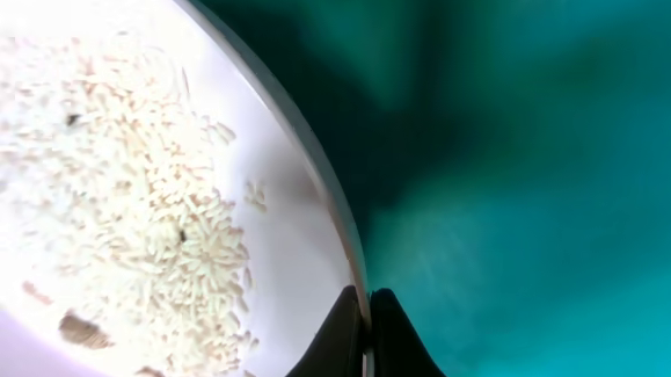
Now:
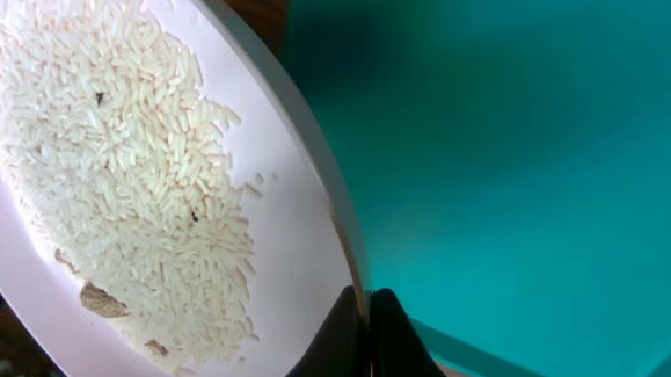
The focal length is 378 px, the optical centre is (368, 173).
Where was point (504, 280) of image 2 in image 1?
hidden
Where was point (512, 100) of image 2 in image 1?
out of view
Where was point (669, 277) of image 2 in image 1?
[625, 282]
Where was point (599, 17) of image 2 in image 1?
out of view
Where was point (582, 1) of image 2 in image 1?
out of view
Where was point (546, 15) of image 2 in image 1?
out of view
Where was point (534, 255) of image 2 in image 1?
[389, 283]
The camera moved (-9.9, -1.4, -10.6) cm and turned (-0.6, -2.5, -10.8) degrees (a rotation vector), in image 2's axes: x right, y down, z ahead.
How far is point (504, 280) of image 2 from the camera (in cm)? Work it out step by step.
Match in image 1: hidden, so can't triangulate
Depth ≈ 25.1 cm
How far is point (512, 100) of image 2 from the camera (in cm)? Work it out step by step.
Match in image 1: out of view, so can't triangulate
Depth ≈ 20.6 cm
